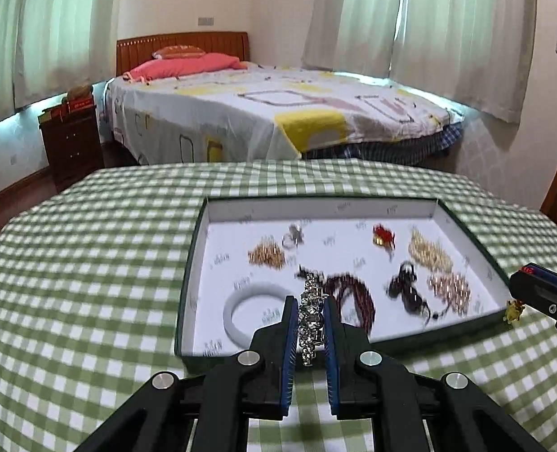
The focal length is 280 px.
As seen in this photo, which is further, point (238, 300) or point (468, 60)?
point (468, 60)

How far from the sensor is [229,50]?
236.8cm

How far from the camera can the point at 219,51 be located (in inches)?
90.77

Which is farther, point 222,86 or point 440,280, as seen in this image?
point 222,86

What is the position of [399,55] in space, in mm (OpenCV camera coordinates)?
(756, -1146, 1447)

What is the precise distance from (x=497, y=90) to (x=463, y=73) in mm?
229

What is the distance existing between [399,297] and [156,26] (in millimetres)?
2704

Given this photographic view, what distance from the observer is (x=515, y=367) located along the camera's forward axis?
168 millimetres

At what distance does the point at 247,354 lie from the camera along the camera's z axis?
80mm

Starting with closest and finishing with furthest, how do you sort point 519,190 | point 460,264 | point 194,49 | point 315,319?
point 315,319, point 460,264, point 519,190, point 194,49

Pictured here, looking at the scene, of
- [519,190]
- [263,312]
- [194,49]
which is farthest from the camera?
[194,49]

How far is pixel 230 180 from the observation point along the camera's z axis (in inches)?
17.61

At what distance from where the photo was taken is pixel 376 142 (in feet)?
2.625

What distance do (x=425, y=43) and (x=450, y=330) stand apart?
1.776m

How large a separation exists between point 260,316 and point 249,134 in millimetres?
465

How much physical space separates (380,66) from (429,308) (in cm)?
185.1

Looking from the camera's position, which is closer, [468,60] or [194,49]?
[468,60]

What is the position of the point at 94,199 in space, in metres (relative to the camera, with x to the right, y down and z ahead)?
(-0.316, -0.047, 0.396)

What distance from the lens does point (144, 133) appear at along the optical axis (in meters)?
1.130

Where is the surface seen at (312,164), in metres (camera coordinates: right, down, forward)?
(0.067, -0.125, 0.547)

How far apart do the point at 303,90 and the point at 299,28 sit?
64.68 inches

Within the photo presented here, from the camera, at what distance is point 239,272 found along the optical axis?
0.279 metres

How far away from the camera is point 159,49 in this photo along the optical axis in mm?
1897
